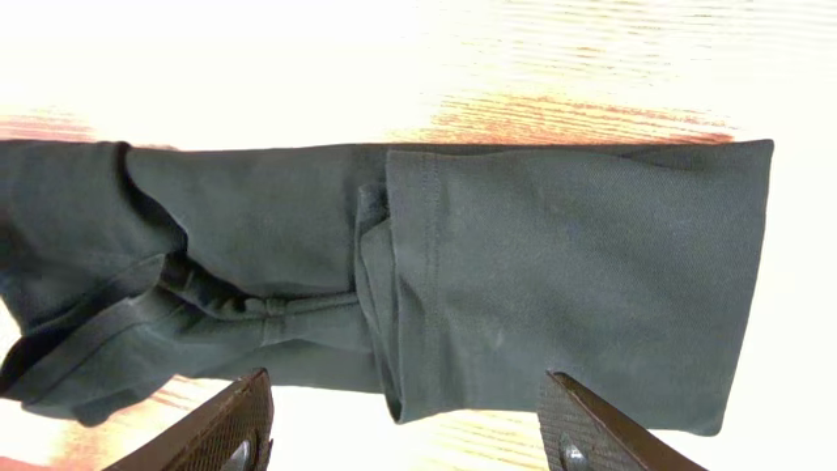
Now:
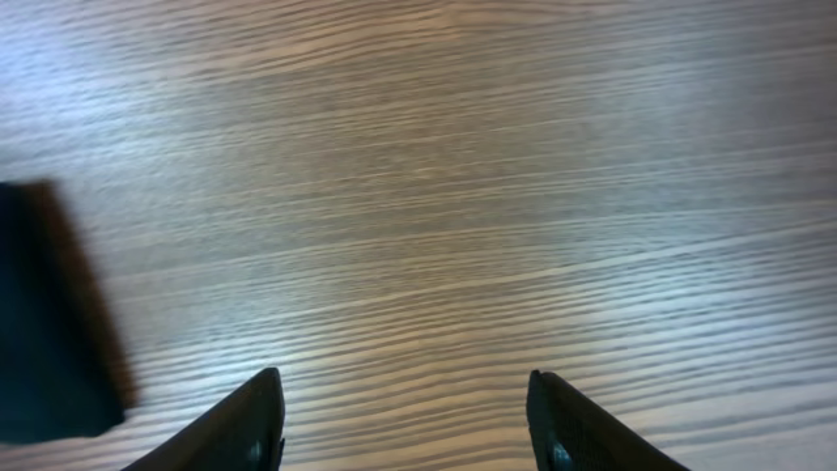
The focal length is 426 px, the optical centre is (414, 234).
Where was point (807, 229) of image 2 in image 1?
out of view
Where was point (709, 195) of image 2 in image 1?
out of view
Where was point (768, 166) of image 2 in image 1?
out of view
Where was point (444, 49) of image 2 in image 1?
out of view
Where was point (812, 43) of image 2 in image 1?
out of view
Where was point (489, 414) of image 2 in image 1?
out of view
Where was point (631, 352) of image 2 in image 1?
out of view
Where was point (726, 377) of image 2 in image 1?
out of view
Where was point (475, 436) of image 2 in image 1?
out of view
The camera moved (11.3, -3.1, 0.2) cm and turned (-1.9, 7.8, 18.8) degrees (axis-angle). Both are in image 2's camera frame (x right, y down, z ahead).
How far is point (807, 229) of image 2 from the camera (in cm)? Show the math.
In image 1: out of view, so can't triangulate
Estimated depth ≈ 22.4 cm
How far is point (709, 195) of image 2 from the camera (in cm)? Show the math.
In image 1: out of view, so can't triangulate
Estimated depth ≈ 21.6 cm
